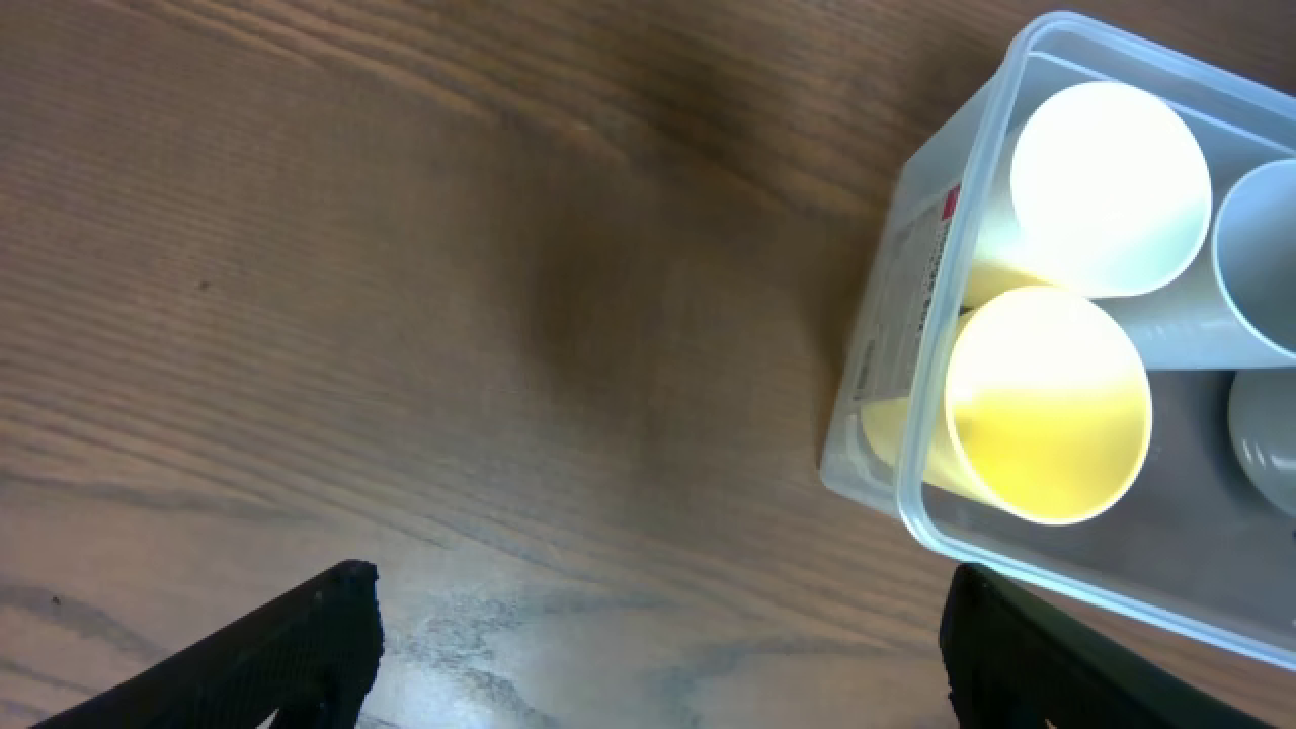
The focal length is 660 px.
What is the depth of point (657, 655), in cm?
27.4
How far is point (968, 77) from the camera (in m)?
0.324
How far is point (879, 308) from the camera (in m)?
0.279
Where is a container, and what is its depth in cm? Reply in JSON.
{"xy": [1181, 559], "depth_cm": 31.1}
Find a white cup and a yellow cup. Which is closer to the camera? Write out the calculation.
White cup: at (1096, 221), depth ≈ 22.6 cm
Yellow cup: at (1041, 436), depth ≈ 25.3 cm
Comparison: 22.6 < 25.3
Answer: white cup
